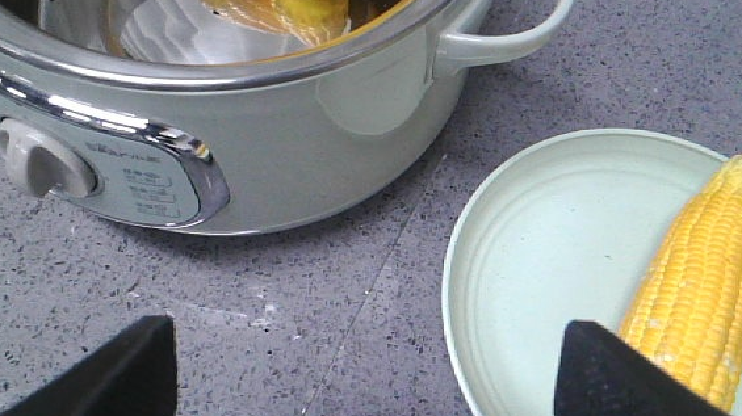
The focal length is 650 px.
Q1. Is the pale plate seen at (x=554, y=238) closer to the image's right edge than to its left edge?
A1. yes

Q2. Would the corn get closer to the centre if the camera's view shifted right?
A2. yes

Q3. Where would the pale plate seen at (x=554, y=238) land, bottom or top, once the image is given a quarter-turn clockwise?
A3. bottom

Q4. If the gripper sweeps from the far right of the camera view to the far left, does it pass the corn before or after passing its current position?
A4. before

